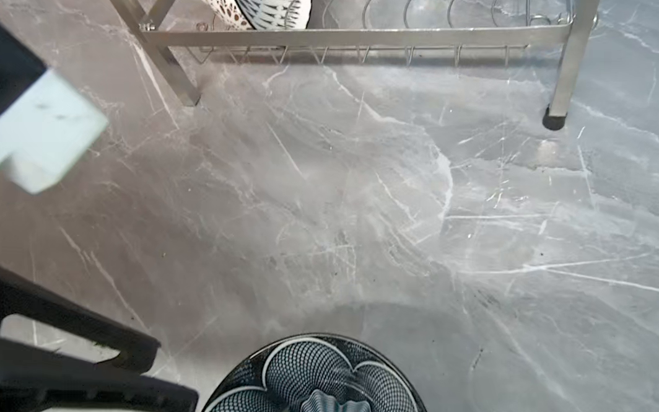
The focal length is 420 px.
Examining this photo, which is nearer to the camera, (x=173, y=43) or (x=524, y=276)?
(x=524, y=276)

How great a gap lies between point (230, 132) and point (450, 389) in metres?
0.26

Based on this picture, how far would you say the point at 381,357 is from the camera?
19.1 cm

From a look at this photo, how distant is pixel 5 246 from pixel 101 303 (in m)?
0.11

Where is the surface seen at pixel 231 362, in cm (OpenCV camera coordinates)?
(-6.0, 9.3, 27.0)

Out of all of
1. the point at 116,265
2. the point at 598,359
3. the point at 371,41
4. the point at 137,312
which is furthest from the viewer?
the point at 116,265

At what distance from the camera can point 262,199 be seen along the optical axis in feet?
1.08

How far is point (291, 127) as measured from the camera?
35.8 cm

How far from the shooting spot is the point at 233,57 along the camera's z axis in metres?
0.42

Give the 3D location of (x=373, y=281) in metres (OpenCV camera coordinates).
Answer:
(0.030, 0.047, 0.275)

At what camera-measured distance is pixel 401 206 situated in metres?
0.30

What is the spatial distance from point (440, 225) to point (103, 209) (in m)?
0.27

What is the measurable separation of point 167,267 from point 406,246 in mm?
172

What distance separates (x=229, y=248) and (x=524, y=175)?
22.0 cm

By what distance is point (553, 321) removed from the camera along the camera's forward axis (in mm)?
234

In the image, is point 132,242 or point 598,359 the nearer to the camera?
point 598,359

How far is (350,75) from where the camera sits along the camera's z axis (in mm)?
374

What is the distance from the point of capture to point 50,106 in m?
0.13

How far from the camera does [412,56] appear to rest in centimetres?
37.0

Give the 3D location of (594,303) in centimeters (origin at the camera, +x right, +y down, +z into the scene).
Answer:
(16.2, 5.6, 23.3)

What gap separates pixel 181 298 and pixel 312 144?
14.5 cm

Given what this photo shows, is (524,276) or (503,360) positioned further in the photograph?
(524,276)

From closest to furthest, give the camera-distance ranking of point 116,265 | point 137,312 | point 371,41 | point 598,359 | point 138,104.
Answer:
1. point 598,359
2. point 371,41
3. point 137,312
4. point 116,265
5. point 138,104
